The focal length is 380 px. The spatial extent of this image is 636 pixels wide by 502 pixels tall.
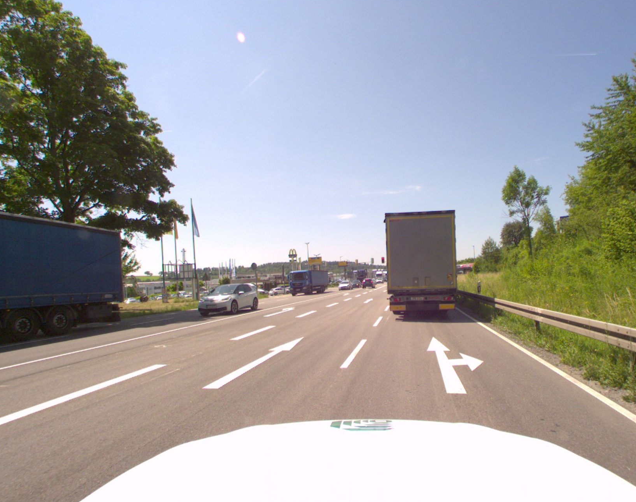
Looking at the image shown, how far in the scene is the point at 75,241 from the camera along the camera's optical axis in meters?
15.4

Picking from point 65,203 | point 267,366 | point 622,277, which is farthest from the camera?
point 65,203

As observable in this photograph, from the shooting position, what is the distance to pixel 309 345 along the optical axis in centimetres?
900

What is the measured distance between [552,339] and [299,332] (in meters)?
6.87

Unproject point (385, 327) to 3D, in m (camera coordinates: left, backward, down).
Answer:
(-2.19, -11.74, 2.42)

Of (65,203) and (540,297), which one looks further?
(65,203)

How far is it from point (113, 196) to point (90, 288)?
29.1 feet

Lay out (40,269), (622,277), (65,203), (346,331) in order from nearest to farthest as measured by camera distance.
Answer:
(346,331) → (622,277) → (40,269) → (65,203)

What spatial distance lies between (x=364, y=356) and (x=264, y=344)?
115 inches

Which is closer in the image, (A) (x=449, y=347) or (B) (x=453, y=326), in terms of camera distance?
(A) (x=449, y=347)

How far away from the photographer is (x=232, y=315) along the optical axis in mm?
18651

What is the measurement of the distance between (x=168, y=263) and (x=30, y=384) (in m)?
39.4

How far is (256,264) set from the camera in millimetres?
52043

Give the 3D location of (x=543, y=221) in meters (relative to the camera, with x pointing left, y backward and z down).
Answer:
(-22.96, -36.36, -2.93)

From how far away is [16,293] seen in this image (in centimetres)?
1306

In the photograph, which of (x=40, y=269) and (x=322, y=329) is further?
(x=40, y=269)

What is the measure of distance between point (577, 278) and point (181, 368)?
737 inches

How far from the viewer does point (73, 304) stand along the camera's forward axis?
15.1 m

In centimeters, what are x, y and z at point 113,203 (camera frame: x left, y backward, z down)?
(1272, -2569, -285)

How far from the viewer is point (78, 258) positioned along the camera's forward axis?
50.7ft

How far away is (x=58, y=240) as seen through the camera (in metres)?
14.7

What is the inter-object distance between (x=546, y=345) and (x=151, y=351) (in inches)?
353

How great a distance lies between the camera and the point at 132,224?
26594 millimetres
